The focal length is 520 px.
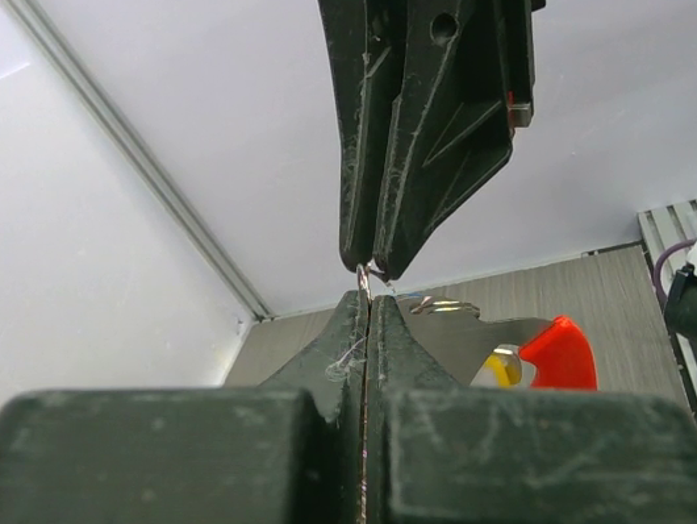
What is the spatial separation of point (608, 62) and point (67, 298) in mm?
795

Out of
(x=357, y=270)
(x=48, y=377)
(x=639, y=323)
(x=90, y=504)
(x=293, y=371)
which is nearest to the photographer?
(x=90, y=504)

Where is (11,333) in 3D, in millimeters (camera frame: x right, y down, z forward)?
(-426, 90, 669)

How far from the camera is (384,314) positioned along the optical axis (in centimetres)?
12.4

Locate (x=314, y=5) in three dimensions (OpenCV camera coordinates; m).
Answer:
(-0.044, -0.336, 0.667)

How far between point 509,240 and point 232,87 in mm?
496

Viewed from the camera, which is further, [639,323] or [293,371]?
[639,323]

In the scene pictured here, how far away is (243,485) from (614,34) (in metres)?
0.725

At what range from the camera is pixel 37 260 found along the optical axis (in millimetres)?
716

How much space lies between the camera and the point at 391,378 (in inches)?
3.39

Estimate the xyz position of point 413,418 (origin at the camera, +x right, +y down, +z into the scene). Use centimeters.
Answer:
(0.4, 1.0, 3.5)

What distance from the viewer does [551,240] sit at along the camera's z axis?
0.810 m

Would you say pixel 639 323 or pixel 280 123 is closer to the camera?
pixel 639 323

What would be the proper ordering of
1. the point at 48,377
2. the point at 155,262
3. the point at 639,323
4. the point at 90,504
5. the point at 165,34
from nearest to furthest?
the point at 90,504 < the point at 639,323 < the point at 48,377 < the point at 165,34 < the point at 155,262

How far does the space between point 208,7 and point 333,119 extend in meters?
0.227

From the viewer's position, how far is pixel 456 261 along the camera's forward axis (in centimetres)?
88.2

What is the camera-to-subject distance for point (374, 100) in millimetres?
168

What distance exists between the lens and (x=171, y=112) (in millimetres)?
825

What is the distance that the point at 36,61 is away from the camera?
76.9 centimetres

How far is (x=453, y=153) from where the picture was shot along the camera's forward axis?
182 millimetres

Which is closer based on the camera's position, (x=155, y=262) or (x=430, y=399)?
(x=430, y=399)

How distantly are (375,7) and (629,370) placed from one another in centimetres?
55.3

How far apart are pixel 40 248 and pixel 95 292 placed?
0.326 ft
